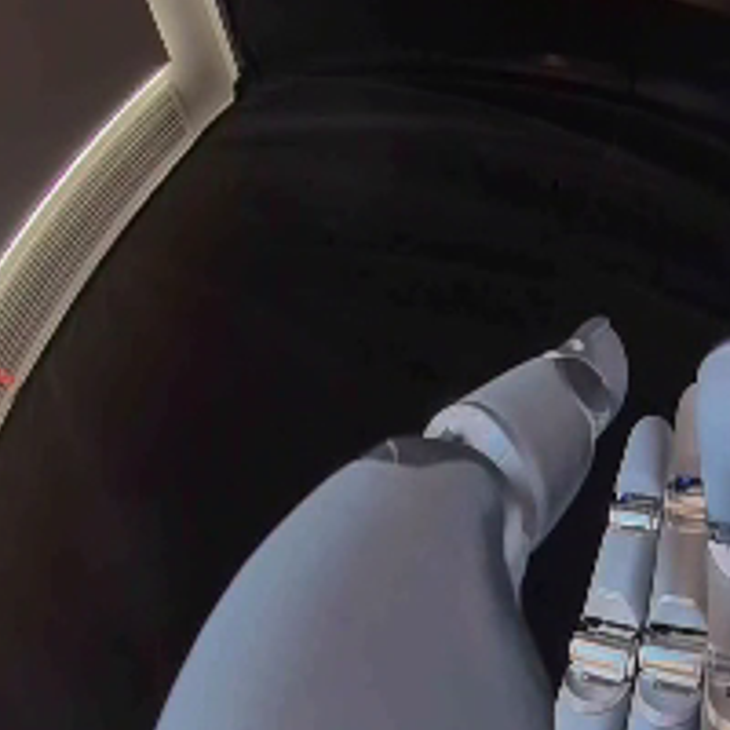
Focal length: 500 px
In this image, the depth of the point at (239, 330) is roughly 40.4 in.
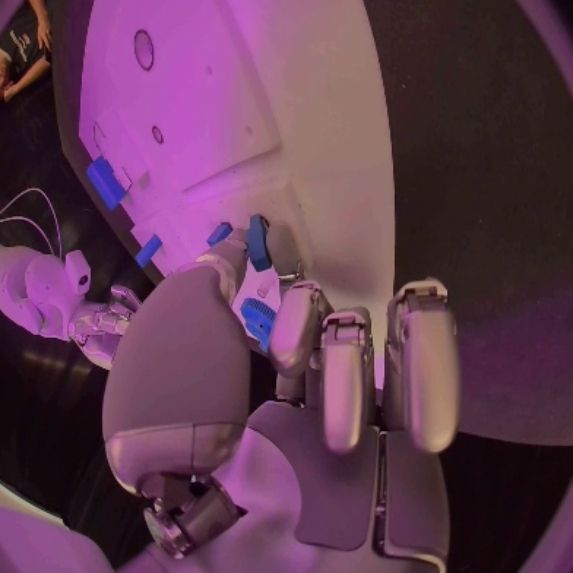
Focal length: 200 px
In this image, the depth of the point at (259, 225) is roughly 4.5 in.
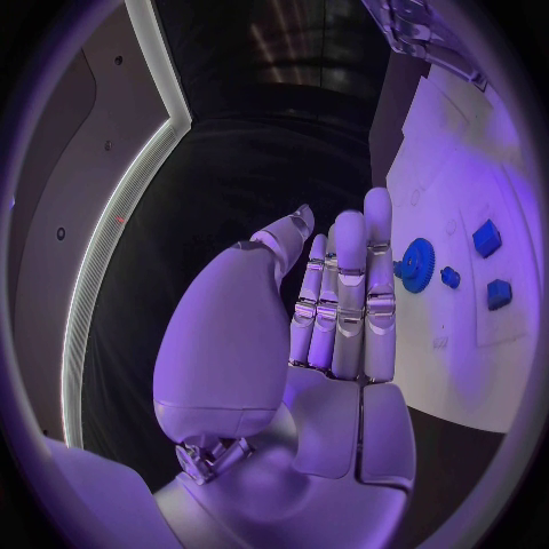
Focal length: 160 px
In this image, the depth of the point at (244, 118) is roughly 40.8 in.
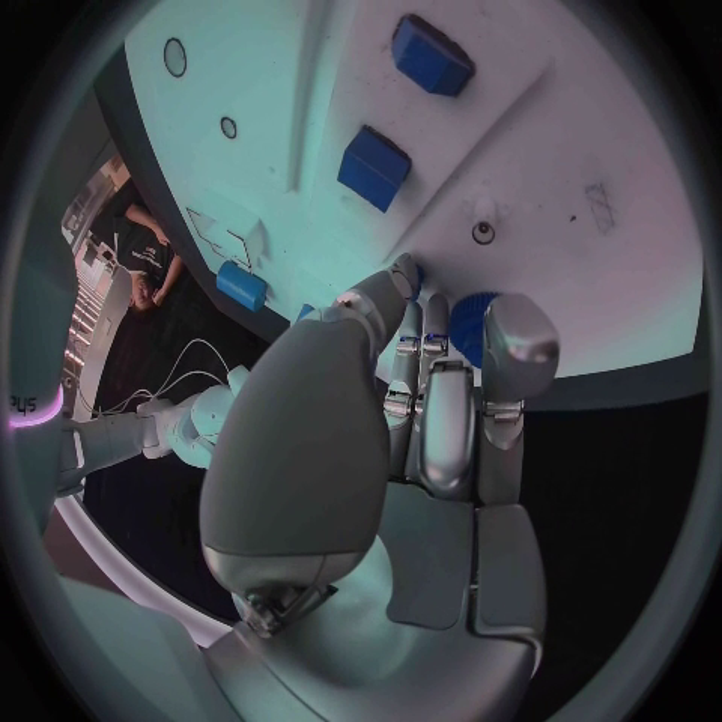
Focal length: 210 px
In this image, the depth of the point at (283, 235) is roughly 5.6 in.
